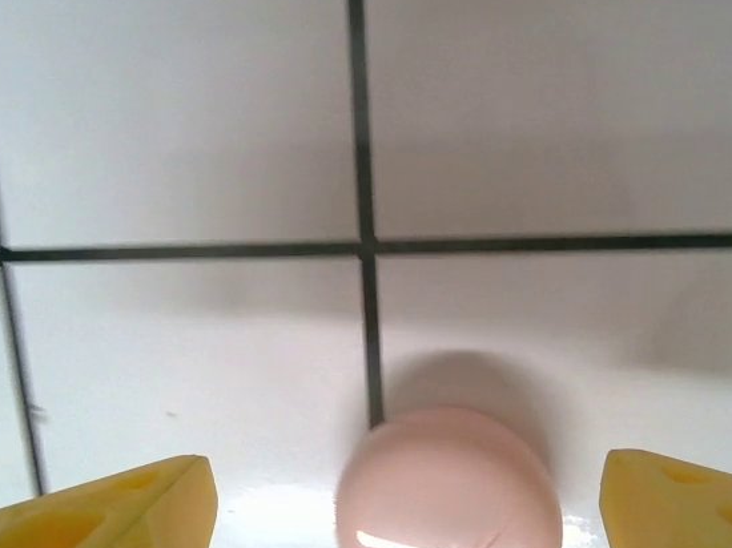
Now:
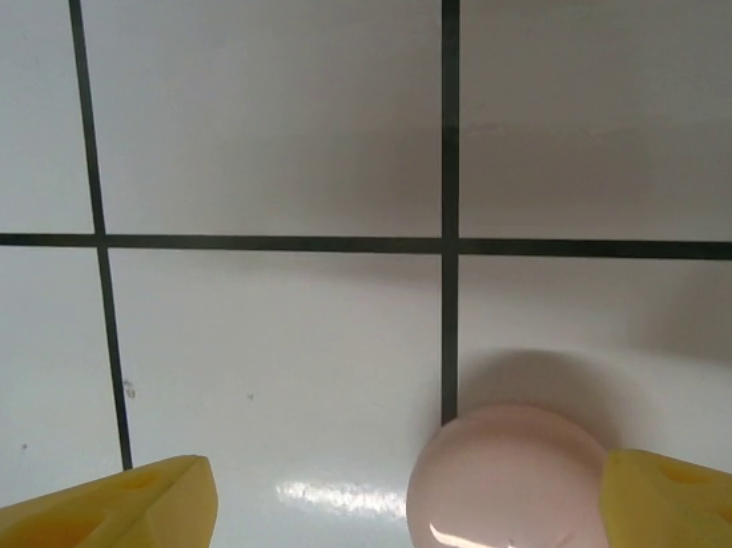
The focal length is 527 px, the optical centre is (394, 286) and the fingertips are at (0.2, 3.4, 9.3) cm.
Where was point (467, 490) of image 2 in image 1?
[395, 494]
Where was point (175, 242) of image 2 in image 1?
[81, 255]
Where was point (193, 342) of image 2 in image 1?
[108, 360]
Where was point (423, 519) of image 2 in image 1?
[351, 527]
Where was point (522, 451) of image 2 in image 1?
[449, 452]
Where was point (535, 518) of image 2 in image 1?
[464, 519]
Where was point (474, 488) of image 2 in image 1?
[402, 492]
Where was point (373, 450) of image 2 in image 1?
[299, 460]
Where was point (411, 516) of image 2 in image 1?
[339, 525]
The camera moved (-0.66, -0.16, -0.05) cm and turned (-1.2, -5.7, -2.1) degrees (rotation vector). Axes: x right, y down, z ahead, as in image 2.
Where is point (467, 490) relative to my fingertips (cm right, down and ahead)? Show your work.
Same point in image 1: (395, 494)
Lens distortion: small
Without the rotation = (395, 494) rotated by (1.2, 5.7, 2.1) degrees = (440, 483)
Disparity in x = 440 - 467 = -27 px
Pixels from centre = 440 - 394 = 46 px
Depth = (focal length · move right - pixels from centre · move ahead) / disparity = (527 · (-0.66) - 46 · (-0.05)) / (-27) = (-347.82 - (-2.3)) / (-27) = -345.52 / (-27) = 12.8 cm
Right of the camera = (x - centre x) · depth / focal length = (467 - 394) · 12.8 / 527 = 1.8 cm
Down from the camera = (y - centre y) · depth / focal length = (490 - 286) · 12.8 / 527 = 5.0 cm
Offset = (right, down, depth) - fingertips = (1.8, 5.0, 12.8) - (0.2, 3.4, 9.3) = (1.6, 1.6, 3.5) cm
If I closed now, would that point be between the fingertips? no
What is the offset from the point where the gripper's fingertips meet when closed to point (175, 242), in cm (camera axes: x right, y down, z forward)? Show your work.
Same point in image 1: (81, 255)
Lens distortion: small
Without the rotation = (81, 255) rotated by (1.2, 5.7, 2.1) degrees = (149, 236)
Disparity in x = 149 - 175 = -26 px
Pixels from centre = 149 - 394 = -245 px
Depth = (focal length · move right - pixels from centre · move ahead) / disparity = (527 · (-0.66) - (-245) · (-0.05)) / (-26) = (-347.82 - 12.25) / (-26) = -360.07 / (-26) = 13.8 cm
Right of the camera = (x - centre x) · depth / focal length = (175 - 394) · 13.8 / 527 = -5.7 cm
Down from the camera = (y - centre y) · depth / focal length = (242 - 286) · 13.8 / 527 = -1.2 cm
Offset = (right, down, depth) - fingertips = (-5.7, -1.2, 13.8) - (0.2, 3.4, 9.3) = (-5.9, -4.6, 4.5) cm
If I closed now, would that point be between the fingertips? no
